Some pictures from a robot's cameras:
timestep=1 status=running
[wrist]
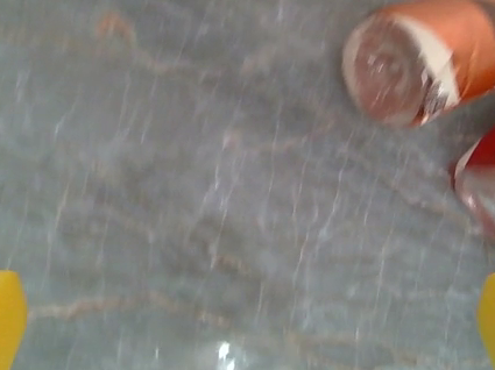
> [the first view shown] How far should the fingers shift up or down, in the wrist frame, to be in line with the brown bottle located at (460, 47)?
up: 0.016m
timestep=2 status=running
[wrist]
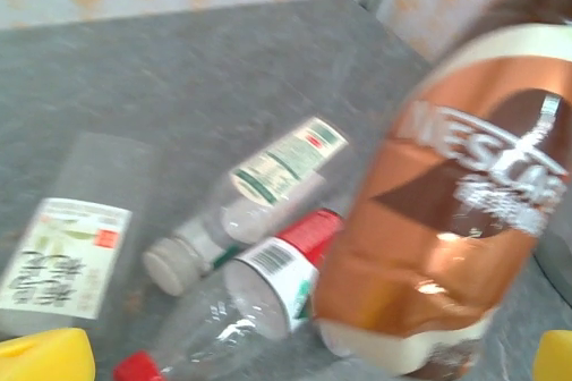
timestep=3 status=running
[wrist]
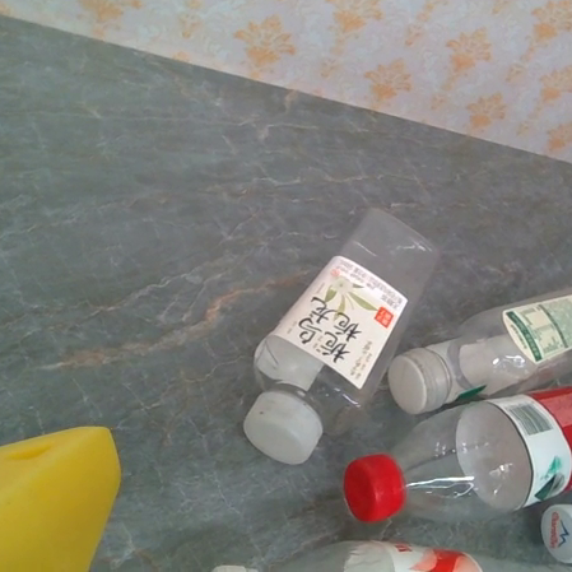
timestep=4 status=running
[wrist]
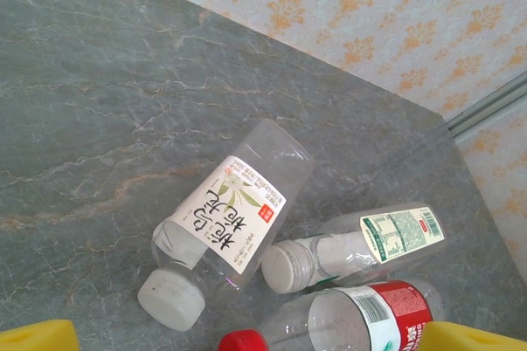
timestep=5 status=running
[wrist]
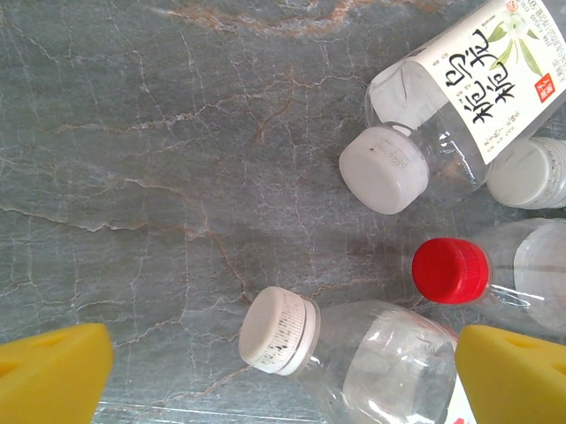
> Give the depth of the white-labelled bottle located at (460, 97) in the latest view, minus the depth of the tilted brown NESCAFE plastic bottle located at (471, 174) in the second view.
0.034m
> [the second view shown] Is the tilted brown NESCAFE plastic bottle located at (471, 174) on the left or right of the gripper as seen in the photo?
right
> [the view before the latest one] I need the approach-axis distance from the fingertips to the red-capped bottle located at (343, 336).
0.109m
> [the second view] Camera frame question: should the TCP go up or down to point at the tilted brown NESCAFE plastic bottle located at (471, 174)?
up
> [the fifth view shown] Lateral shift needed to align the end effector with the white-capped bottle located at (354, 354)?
right: 0.028m
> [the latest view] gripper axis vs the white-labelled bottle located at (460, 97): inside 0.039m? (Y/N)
N
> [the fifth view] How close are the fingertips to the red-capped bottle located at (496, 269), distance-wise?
0.128m
